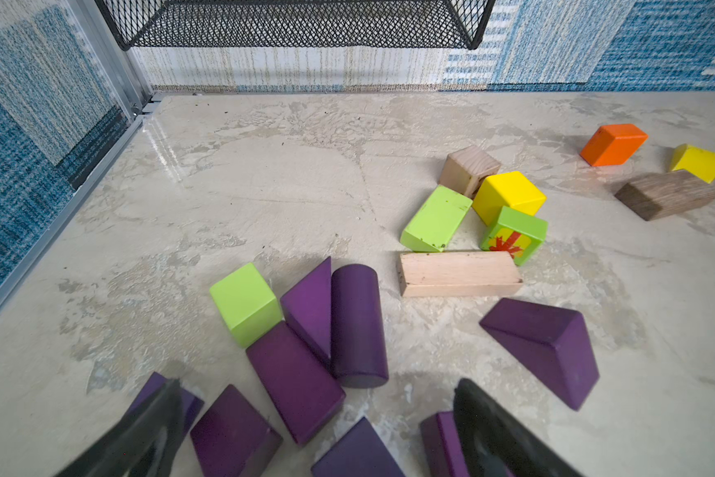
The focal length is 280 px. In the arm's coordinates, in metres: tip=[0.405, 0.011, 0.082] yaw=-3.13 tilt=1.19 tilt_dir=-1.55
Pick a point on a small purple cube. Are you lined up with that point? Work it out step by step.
Small purple cube: pixel (358, 464)
Going straight down, the gripper lands at: (322, 414)
Error right in the picture ≈ 0.015 m
Error up in the picture ≈ -0.017 m
Picture right, in the arm's axes = (cos(yaw), sin(yaw)) = (cos(-3.13), sin(-3.13)) = (-1.000, -0.012)
Picture up, in the arm's axes = (-sin(yaw), cos(yaw)) = (0.012, -1.000)
Move = error right × picture right + error up × picture up = 0.015 × (-1.000, -0.012) + (-0.017) × (0.012, -1.000) = (-0.015, 0.017) m
Goal = tip + move = (0.405, 0.011) + (-0.015, 0.017) = (0.390, 0.028) m
Distance to move = √((-0.015)² + 0.017²) = 0.023 m
Lined up (within 0.02 m)? 0.023 ≥ 0.02, so no
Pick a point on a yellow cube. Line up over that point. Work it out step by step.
Yellow cube: pixel (506, 188)
Going straight down, the gripper lands at: (322, 414)
Error right in the picture ≈ 0.138 m
Error up in the picture ≈ 0.131 m
Picture right, in the arm's axes = (cos(yaw), sin(yaw)) = (cos(-3.13), sin(-3.13)) = (-1.000, -0.012)
Picture up, in the arm's axes = (-sin(yaw), cos(yaw)) = (0.012, -1.000)
Move = error right × picture right + error up × picture up = 0.138 × (-1.000, -0.012) + 0.131 × (0.012, -1.000) = (-0.136, -0.133) m
Goal = tip + move = (0.405, 0.011) + (-0.136, -0.133) = (0.269, -0.122) m
Distance to move = √((-0.136)² + (-0.133)²) = 0.190 m
Lined up before moving (within 0.02 m)? 0.190 ≥ 0.02, so no
